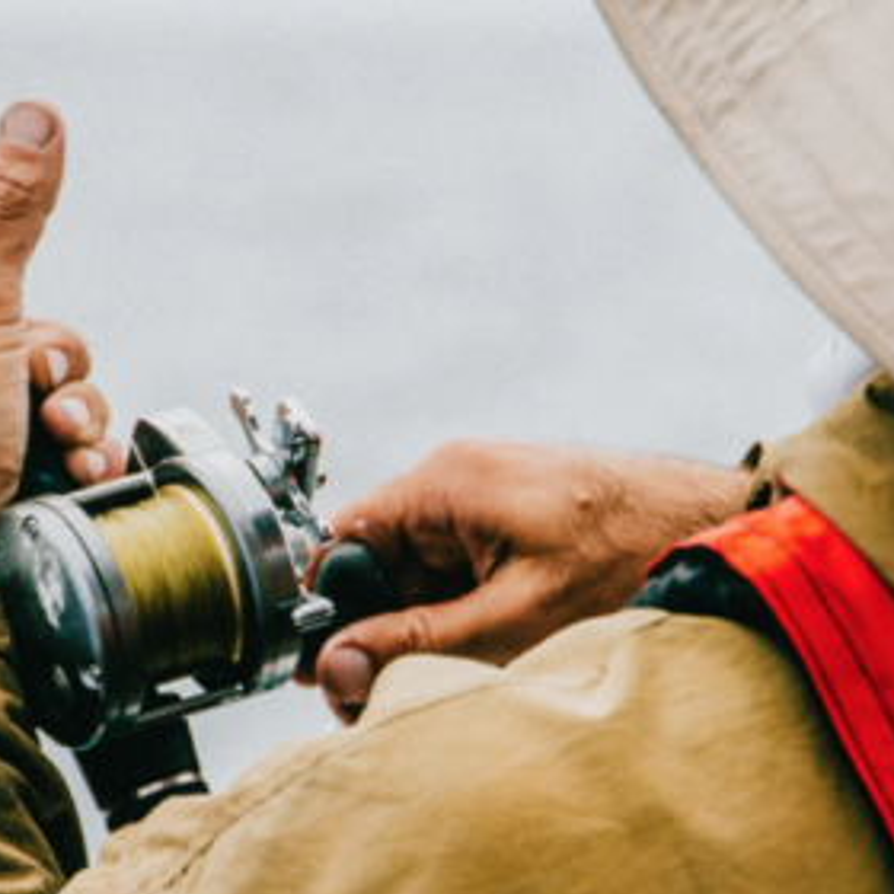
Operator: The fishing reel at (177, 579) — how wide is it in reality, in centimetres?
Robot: 9.7
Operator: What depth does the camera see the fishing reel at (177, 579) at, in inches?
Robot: 41.3
